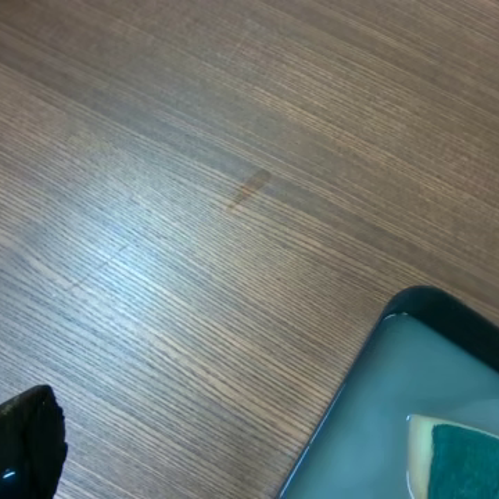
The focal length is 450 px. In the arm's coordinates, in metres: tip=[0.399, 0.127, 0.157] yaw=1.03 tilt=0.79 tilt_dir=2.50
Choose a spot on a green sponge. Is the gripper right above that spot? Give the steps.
Green sponge: at (460, 466)
Going straight down, the gripper lands at: (256, 406)
Gap right in the image ≈ 0.102 m
Gap up in the image ≈ -0.028 m
Image right, in the arm's axes = (cos(yaw), sin(yaw)) = (cos(1.03), sin(1.03)) = (0.515, 0.857)
Image up, in the arm's axes = (-sin(yaw), cos(yaw)) = (-0.857, 0.515)
Move = gap right × image right + gap up × image up = 0.102 × (0.515, 0.857) + (-0.028) × (-0.857, 0.515) = (0.077, 0.073) m
Goal = tip + move = (0.399, 0.127) + (0.077, 0.073) = (0.476, 0.200) m
Distance to move = √(0.077² + 0.073²) = 0.106 m
Lined up (within 0.02 m)? 0.106 ≥ 0.02, so no
